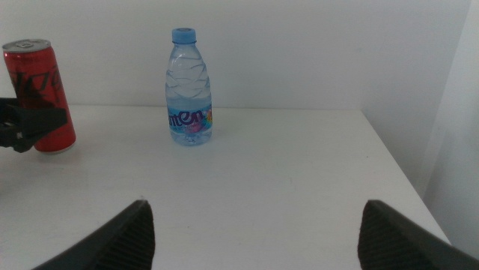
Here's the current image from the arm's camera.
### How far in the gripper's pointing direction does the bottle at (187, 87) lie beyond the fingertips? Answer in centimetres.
37.1 centimetres

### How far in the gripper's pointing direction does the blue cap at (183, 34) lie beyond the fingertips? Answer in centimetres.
37.8 centimetres

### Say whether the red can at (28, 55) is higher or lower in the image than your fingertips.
higher

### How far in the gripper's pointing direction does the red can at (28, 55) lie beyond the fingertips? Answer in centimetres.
32.1 centimetres

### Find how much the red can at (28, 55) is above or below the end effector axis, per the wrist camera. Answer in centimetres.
up: 2.2 centimetres

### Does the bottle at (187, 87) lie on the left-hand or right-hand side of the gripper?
left

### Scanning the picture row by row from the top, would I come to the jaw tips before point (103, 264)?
yes

